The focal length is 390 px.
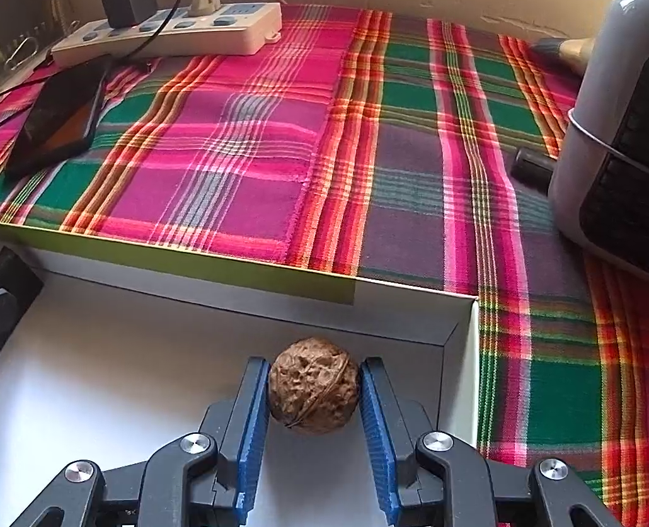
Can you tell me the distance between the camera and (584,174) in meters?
0.134

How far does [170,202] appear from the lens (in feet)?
0.599

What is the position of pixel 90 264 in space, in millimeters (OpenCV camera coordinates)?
(-97, 0, 141)

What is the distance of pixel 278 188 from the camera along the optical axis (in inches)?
7.34

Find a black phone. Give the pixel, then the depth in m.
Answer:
(59, 121), 0.226 m

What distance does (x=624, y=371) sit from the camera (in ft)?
0.418

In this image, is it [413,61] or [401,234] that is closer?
[401,234]

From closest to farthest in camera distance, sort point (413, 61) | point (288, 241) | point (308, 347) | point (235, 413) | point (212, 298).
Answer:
point (235, 413), point (308, 347), point (212, 298), point (288, 241), point (413, 61)

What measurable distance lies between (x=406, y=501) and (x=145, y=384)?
104mm

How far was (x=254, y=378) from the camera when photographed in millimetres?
105

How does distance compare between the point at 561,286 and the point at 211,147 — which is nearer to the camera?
the point at 561,286

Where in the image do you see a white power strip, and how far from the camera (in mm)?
(169,33), 275 mm

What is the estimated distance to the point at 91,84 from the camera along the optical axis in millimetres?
254

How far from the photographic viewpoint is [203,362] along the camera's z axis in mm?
134

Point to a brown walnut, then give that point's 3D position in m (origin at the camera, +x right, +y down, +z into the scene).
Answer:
[312, 385], at (-0.003, 0.035, 0.106)

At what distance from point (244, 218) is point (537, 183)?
0.516 ft

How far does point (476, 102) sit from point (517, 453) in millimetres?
224

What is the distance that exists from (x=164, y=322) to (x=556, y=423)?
0.519 feet

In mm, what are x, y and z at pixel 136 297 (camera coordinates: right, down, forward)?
(-79, 14, 149)

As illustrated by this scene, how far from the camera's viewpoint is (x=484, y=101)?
0.243 meters
